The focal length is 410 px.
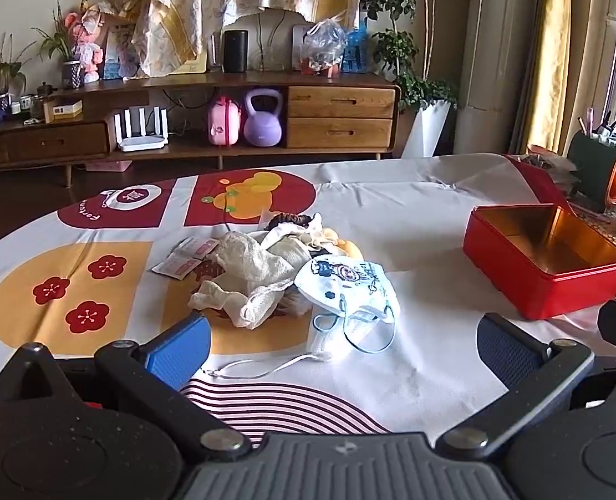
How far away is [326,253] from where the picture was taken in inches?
18.84

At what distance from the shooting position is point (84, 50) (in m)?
1.659

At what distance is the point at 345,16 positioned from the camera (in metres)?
1.730

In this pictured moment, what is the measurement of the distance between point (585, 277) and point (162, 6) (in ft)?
6.299

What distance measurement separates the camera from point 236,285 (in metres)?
0.441

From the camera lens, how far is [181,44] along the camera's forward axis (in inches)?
68.47

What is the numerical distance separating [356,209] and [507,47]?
1.572 metres

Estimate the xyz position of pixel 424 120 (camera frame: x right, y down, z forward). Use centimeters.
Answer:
(55.5, -62.2, 186.9)

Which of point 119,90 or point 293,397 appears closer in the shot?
point 293,397

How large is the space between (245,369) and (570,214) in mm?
523

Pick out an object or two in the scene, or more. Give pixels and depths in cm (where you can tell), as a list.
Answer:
- printed face mask (346,284): 41.9 cm
- patterned tablecloth (432,237): 60.0 cm
- open red tin box (543,259)

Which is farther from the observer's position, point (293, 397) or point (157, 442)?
point (293, 397)

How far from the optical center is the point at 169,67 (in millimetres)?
1799

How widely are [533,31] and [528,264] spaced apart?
1.769m

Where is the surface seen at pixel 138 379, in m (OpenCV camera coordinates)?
(-0.035, 0.027, 0.078)

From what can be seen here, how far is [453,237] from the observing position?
60.2 cm

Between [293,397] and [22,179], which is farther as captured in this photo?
[22,179]

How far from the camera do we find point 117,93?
1.728 meters
